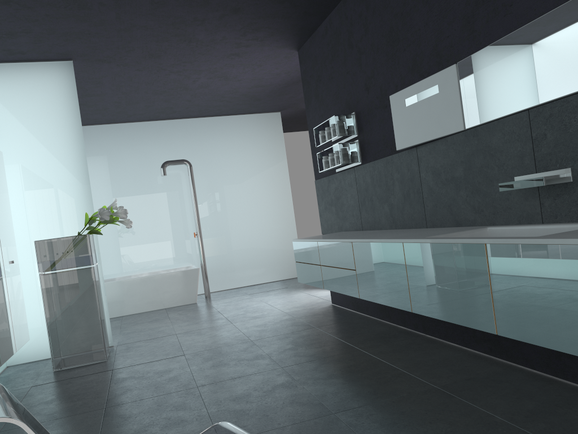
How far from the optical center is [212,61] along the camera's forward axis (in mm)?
7357

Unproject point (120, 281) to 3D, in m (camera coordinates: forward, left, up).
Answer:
(9.14, 3.08, -0.98)

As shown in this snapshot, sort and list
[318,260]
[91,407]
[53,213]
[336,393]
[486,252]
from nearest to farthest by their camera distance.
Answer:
[486,252] → [336,393] → [91,407] → [318,260] → [53,213]

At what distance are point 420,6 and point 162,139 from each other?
23.8ft

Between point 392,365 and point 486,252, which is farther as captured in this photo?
point 392,365

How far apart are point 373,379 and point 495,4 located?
2.92 m

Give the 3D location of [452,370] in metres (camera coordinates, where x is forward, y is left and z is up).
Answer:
(3.92, -1.29, -1.12)

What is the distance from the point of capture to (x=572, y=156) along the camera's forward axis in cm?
309

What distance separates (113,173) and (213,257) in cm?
269

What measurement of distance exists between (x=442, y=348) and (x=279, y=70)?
5455mm

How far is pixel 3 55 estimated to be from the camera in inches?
240

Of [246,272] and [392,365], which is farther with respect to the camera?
[246,272]

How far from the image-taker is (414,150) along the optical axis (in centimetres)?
476

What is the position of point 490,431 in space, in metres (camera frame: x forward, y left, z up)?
(2.84, -1.14, -1.16)

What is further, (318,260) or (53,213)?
(53,213)

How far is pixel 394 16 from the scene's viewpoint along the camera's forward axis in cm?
481

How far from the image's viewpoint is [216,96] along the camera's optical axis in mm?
9302

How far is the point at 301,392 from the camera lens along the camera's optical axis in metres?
3.90

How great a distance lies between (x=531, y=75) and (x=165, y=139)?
8.47 meters

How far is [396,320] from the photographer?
561 cm

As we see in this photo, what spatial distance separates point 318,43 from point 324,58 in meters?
0.27

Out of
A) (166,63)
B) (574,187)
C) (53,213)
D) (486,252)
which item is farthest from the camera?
(166,63)

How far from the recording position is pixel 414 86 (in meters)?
4.50
